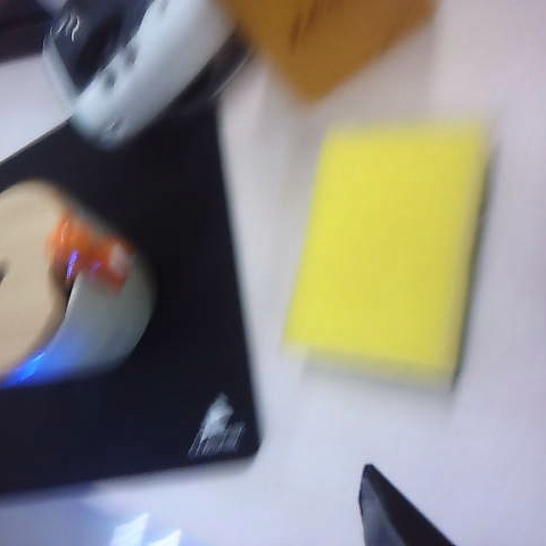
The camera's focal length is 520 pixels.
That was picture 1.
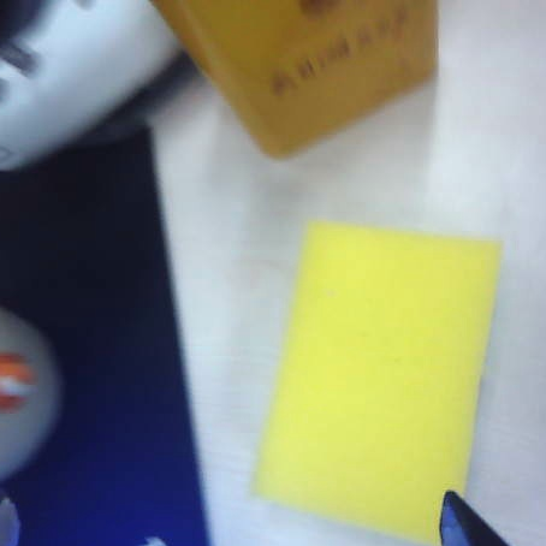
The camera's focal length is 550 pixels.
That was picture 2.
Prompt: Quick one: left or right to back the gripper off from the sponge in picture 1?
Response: Left

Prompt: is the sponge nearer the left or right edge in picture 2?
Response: Right

